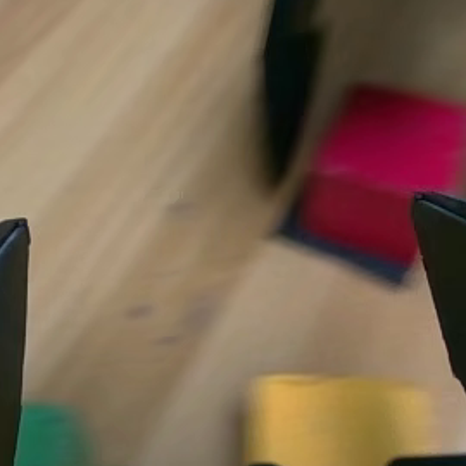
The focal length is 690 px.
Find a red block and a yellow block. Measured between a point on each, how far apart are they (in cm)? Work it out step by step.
Red block: at (392, 145), depth ≈ 22.2 cm
Yellow block: at (358, 413), depth ≈ 17.0 cm
Offset across the image ≈ 7.7 cm
Depth offset = 22.2 - 17.0 = 5.2 cm
Total distance = sqrt(offset across the image^2 + depth offset^2) = sqrt(7.7^2 + 5.2^2) = 9.3 cm
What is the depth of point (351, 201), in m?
0.225
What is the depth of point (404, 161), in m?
0.218
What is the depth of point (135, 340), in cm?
22.9
